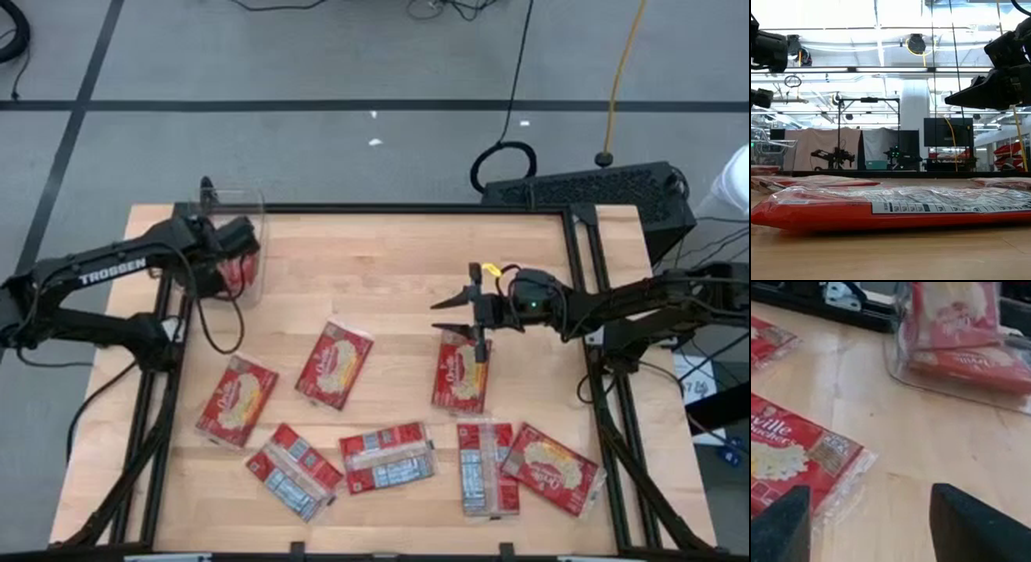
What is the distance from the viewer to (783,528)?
77 mm

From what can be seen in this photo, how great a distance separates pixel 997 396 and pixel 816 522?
0.980 feet

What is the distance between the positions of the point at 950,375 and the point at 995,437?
8.3 centimetres

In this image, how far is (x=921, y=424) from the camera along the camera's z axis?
1.444ft

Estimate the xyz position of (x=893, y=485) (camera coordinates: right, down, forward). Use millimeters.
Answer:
(1, 49, 346)

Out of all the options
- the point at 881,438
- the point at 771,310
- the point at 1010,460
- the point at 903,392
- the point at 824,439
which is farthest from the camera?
the point at 771,310

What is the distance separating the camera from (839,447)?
0.343 meters

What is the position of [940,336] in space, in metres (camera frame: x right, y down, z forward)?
(0.050, -0.090, 0.482)

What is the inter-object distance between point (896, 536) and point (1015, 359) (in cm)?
27.8

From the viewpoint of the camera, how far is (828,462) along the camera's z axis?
323 mm

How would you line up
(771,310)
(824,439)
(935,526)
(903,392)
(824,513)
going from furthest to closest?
1. (771,310)
2. (903,392)
3. (824,439)
4. (824,513)
5. (935,526)

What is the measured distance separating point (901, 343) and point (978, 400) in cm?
10.6

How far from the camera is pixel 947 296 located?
1.584 ft

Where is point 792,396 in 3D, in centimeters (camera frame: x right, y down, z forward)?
(-9.2, -2.3, 40.7)

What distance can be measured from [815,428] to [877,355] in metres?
0.219

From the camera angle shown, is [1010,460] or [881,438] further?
[1010,460]

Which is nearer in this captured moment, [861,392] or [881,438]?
[881,438]

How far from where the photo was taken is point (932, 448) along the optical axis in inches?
16.15

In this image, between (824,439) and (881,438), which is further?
(881,438)

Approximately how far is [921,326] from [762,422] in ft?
0.724

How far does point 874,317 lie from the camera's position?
606 millimetres

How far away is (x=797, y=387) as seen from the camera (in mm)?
423

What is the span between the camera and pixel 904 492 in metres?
0.344
